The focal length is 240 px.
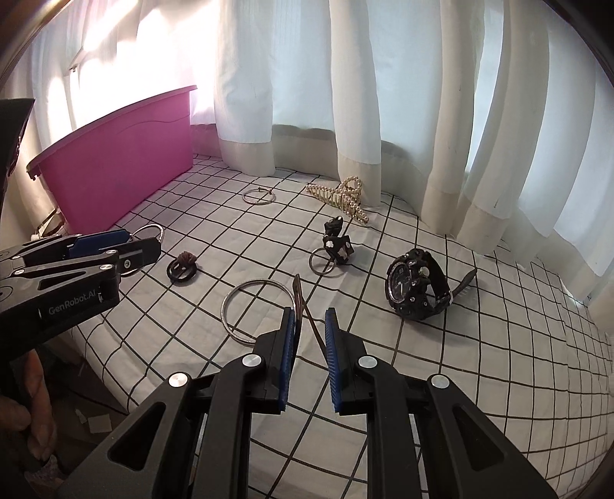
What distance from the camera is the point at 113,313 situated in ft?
0.630

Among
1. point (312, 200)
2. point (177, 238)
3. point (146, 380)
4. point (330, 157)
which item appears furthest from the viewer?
point (330, 157)

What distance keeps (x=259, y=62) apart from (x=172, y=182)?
28.3 cm

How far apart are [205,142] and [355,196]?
39.3 cm

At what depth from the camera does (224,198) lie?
35.2 centimetres

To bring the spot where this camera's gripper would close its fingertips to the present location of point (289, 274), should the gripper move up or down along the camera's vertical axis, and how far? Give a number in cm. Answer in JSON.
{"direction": "up", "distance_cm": 2.4}

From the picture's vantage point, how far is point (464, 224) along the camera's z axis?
0.911ft

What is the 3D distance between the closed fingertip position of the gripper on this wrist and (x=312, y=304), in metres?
0.092

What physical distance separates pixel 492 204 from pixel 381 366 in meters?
0.284

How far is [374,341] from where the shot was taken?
19.6cm

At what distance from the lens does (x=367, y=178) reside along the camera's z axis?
0.314 m

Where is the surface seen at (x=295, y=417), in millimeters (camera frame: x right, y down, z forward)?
(-10, 115, 148)

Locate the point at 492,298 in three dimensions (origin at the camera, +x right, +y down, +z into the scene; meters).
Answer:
(0.230, 0.045, 0.229)

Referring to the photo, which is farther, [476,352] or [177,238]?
[177,238]

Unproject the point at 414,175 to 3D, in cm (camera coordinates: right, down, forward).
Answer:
(16.4, -13.6, 32.6)

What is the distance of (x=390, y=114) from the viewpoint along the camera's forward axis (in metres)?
0.301

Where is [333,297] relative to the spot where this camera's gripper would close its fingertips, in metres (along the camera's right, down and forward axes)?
(0.022, -0.002, 0.097)

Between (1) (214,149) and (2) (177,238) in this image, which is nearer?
(2) (177,238)

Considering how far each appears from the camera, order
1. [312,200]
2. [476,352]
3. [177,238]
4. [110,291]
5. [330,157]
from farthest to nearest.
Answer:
1. [330,157]
2. [312,200]
3. [177,238]
4. [476,352]
5. [110,291]

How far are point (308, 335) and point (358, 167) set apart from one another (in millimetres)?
238

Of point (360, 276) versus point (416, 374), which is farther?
point (360, 276)

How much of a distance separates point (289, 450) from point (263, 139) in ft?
1.377

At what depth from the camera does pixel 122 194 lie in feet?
0.971

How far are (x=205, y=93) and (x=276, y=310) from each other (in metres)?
0.497

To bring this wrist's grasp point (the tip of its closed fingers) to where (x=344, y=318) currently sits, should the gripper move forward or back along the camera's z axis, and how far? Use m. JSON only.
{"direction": "forward", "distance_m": 0.082}

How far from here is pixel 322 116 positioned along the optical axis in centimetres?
34.8

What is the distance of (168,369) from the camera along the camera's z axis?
162 mm
